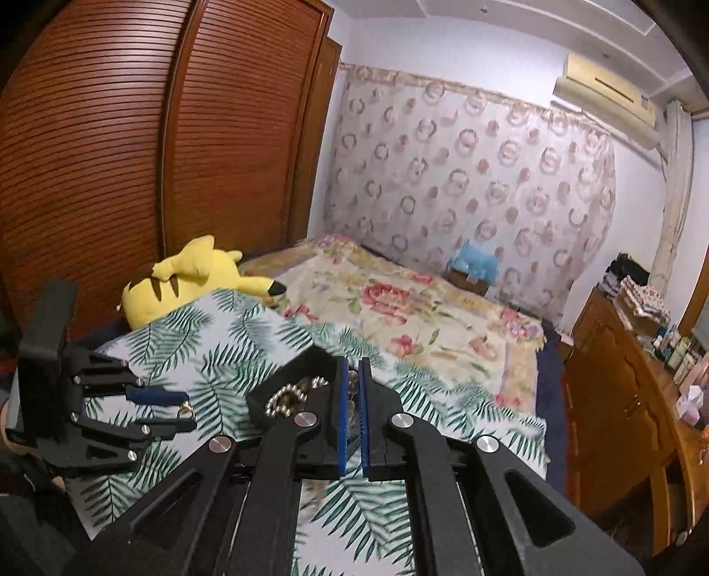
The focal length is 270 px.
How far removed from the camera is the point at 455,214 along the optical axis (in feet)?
6.170

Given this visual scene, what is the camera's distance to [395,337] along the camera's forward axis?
97.5 cm

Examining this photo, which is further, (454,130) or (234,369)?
(454,130)

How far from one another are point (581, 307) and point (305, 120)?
228.6 centimetres

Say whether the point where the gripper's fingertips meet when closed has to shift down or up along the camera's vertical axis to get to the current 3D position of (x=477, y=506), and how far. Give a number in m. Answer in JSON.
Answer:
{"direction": "down", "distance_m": 0.020}

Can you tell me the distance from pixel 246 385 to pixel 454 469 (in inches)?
13.61

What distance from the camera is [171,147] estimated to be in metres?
0.676

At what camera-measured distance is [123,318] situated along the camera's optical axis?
65.2cm

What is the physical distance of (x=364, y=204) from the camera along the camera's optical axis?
2.194m

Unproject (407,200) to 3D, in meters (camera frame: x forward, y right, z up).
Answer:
(2.011, 0.421, 0.767)

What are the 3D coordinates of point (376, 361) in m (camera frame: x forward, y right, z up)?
(0.795, 0.069, -0.185)

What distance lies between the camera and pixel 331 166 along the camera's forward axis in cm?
219.6

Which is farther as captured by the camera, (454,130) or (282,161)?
(454,130)

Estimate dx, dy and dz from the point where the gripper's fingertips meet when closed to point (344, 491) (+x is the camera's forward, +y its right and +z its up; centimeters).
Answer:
(12.0, -1.1, -17.7)

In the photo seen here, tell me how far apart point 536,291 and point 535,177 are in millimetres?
838

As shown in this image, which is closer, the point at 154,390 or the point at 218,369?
the point at 154,390

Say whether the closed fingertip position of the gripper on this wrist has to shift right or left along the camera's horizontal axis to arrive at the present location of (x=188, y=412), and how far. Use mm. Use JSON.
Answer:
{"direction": "left", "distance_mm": 150}

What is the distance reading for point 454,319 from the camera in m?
1.155

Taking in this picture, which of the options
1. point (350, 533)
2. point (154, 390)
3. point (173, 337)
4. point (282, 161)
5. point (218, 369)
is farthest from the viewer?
point (282, 161)

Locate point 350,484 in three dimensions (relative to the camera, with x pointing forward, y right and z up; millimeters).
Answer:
(257, -3, -210)

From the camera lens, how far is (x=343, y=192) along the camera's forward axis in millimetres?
2246

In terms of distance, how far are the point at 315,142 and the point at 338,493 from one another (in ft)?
7.854

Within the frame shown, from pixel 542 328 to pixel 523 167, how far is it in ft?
3.761

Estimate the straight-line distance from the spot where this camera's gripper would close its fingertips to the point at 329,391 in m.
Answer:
0.031

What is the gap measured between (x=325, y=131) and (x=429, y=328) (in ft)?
6.480

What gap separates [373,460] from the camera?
0.068 meters

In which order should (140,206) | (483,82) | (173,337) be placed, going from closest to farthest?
(173,337) → (140,206) → (483,82)
